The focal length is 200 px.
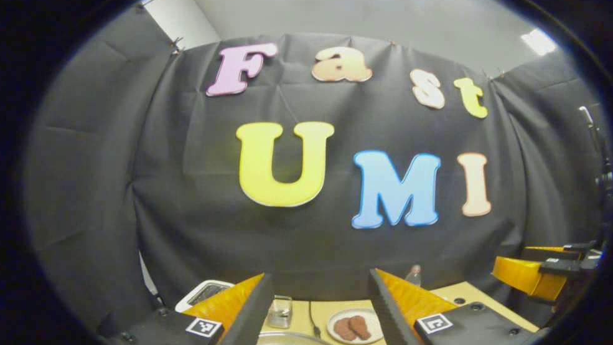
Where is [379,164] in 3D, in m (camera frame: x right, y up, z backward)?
(0.242, 0.035, -0.631)

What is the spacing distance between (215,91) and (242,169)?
410 millimetres

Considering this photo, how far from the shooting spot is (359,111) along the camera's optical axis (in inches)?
25.49

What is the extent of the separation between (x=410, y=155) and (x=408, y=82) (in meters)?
0.344

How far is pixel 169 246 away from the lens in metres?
0.641

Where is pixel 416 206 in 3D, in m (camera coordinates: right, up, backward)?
(0.390, -0.130, -0.617)

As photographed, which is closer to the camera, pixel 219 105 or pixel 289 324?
pixel 289 324

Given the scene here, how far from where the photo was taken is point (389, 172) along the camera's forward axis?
0.628 metres

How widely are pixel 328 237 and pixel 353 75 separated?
0.672 meters

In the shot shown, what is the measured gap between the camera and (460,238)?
59.7 cm

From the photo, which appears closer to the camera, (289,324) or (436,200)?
(289,324)

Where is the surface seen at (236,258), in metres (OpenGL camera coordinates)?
(-0.261, -0.352, -0.634)

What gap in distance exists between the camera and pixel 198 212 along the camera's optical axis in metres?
0.647

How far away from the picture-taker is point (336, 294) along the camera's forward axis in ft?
2.015

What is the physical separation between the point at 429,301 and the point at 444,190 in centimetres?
71.3

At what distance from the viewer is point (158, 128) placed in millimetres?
685

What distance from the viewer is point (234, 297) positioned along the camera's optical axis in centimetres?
8.6

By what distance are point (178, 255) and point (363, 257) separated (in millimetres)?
749

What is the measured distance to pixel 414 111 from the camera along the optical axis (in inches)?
25.07

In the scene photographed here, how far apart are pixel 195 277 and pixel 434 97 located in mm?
1305

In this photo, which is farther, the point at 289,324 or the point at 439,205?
the point at 439,205
